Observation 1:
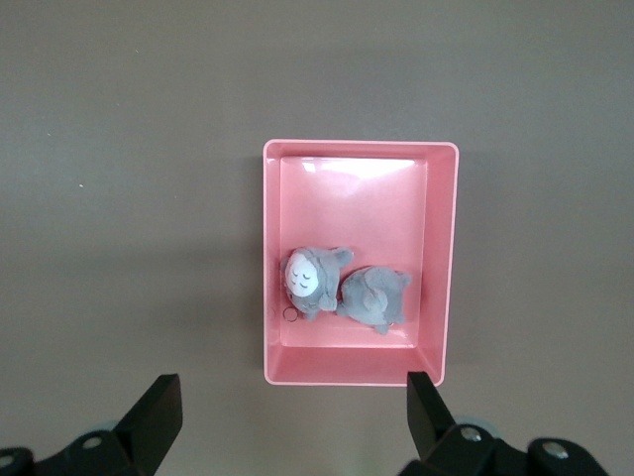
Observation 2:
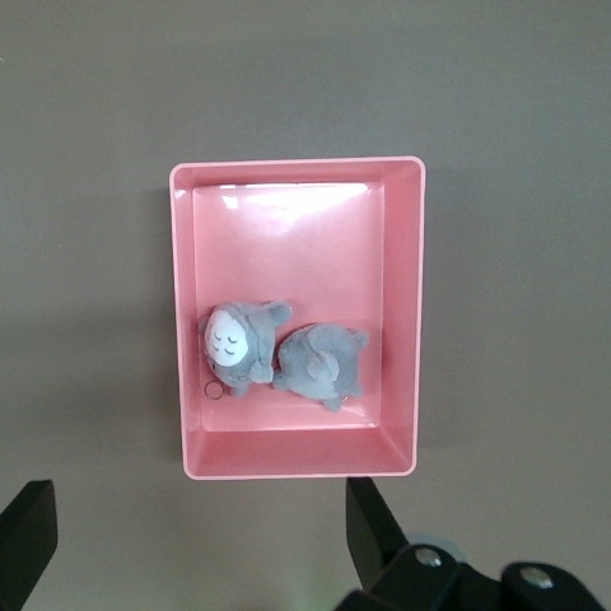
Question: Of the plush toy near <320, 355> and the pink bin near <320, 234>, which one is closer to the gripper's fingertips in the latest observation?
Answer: The plush toy

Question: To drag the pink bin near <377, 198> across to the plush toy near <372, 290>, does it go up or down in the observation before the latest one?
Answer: Down

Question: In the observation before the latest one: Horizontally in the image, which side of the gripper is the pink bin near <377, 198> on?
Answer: Right

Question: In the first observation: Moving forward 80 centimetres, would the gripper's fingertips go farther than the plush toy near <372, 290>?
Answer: Yes

